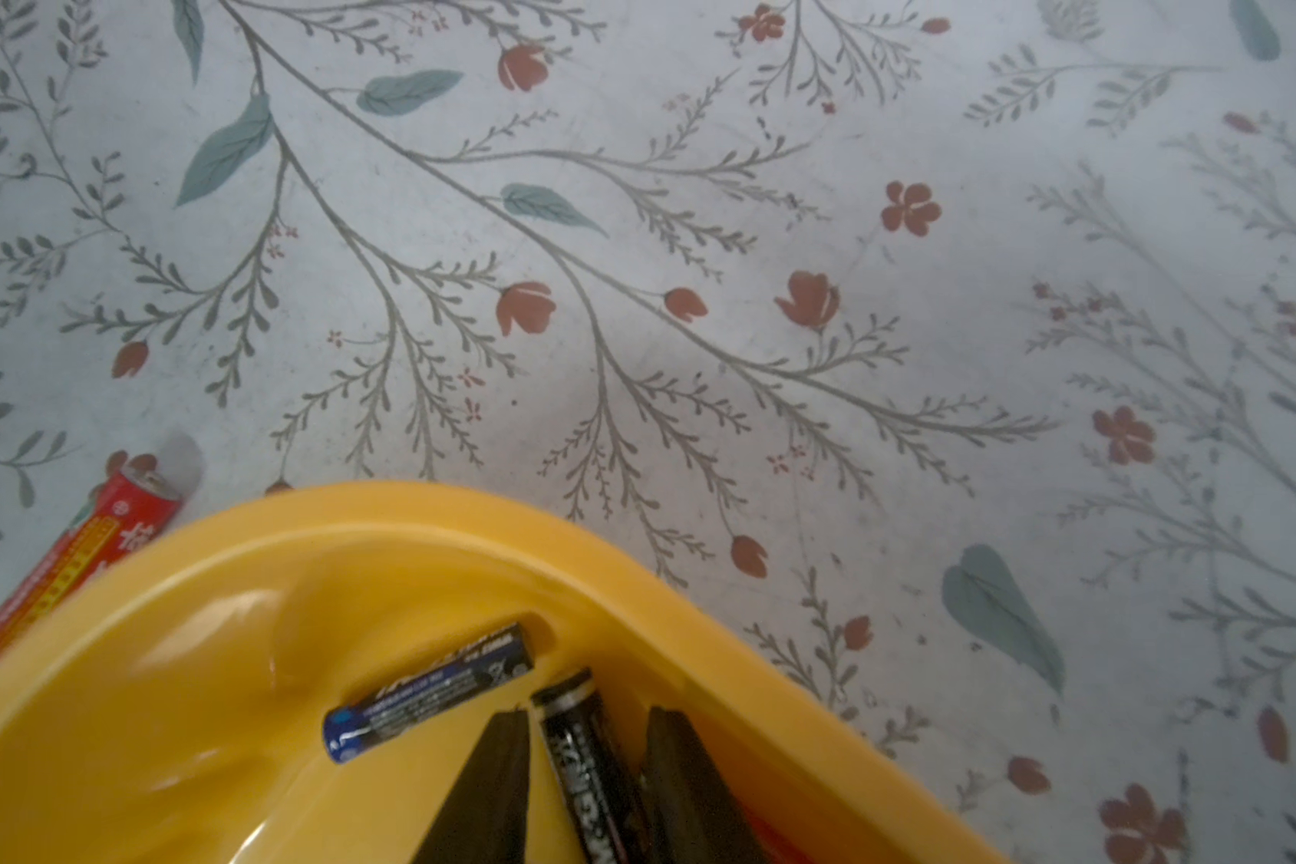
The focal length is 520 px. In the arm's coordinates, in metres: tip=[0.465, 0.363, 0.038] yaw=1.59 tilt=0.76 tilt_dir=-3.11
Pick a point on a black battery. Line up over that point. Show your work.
Black battery: pixel (581, 766)
Spot straight below the gripper: (589, 736)
Gap right in the picture: about -0.002 m
Gap up in the picture: about -0.005 m
Picture right, in the arm's axes = (cos(yaw), sin(yaw)) = (cos(1.59), sin(1.59)) = (-0.019, 1.000)
Picture up, in the arm's axes = (-sin(yaw), cos(yaw)) = (-1.000, -0.019)
Move = gap right * picture right + gap up * picture up = -0.002 * (-0.019, 1.000) + (-0.005) * (-1.000, -0.019) = (0.005, -0.002) m
Target = tip + move = (0.465, 0.363) + (0.005, -0.002) = (0.470, 0.361) m
Distance to move = sqrt(0.005^2 + (-0.002)^2) = 0.005 m
Lined up already (within 0.02 m)? 0.005 < 0.02, so yes
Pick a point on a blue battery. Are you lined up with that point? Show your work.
Blue battery: pixel (430, 692)
Spot straight below the gripper: (589, 736)
Gap right in the picture: about -0.033 m
Gap up in the picture: about 0.007 m
Picture right, in the arm's axes = (cos(yaw), sin(yaw)) = (cos(1.59), sin(1.59)) = (-0.019, 1.000)
Picture up, in the arm's axes = (-sin(yaw), cos(yaw)) = (-1.000, -0.019)
Move = gap right * picture right + gap up * picture up = -0.033 * (-0.019, 1.000) + 0.007 * (-1.000, -0.019) = (-0.006, -0.033) m
Target = tip + move = (0.465, 0.363) + (-0.006, -0.033) = (0.459, 0.330) m
Distance to move = sqrt((-0.006)^2 + (-0.033)^2) = 0.034 m
Lined up (within 0.02 m)? 0.034 >= 0.02, so no
